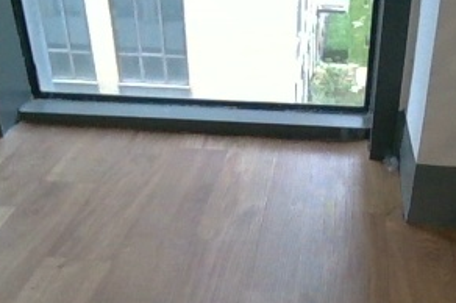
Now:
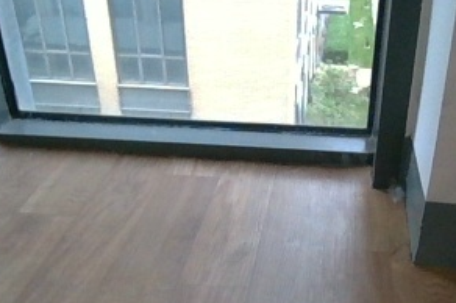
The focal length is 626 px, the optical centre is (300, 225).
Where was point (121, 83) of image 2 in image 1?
[122, 82]
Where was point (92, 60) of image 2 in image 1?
[93, 58]
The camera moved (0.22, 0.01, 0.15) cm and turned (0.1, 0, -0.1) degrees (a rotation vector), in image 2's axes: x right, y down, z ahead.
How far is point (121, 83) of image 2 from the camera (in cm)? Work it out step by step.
In image 1: (122, 82)
Lens distortion: small
Without the rotation = (122, 82) rotated by (-0.1, 0, 0.1) degrees = (122, 83)
Parallax in x = 122 - 121 = 1 px, too small to triangulate
Depth by eye ~ 142.7 cm
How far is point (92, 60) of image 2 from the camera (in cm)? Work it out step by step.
In image 1: (93, 58)
Lens distortion: small
Without the rotation = (93, 58) rotated by (-0.1, 0, 0.1) degrees = (93, 59)
Parallax in x = 93 - 92 = 1 px, too small to triangulate
Depth by eye ~ 140.6 cm
